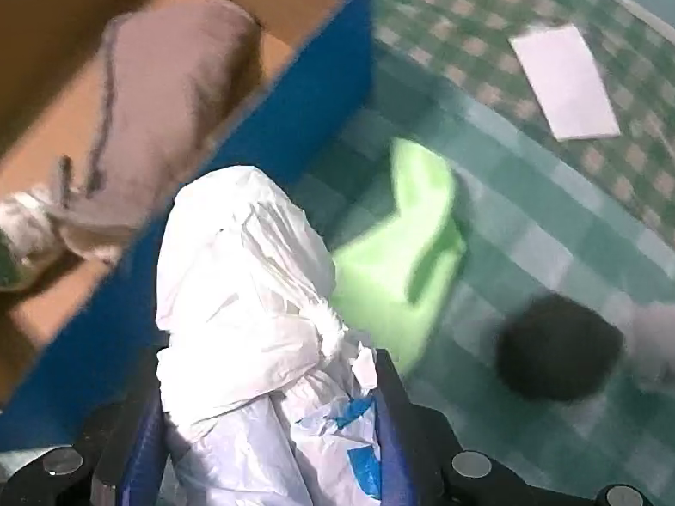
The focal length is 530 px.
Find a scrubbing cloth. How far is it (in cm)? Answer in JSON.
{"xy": [396, 273], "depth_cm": 28.4}
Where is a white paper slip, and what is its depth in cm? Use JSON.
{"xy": [554, 56], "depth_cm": 66.5}
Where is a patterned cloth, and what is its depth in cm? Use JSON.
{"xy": [444, 5], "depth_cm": 74.6}
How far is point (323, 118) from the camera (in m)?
0.298
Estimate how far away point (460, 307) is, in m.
0.286
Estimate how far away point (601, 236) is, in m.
0.282
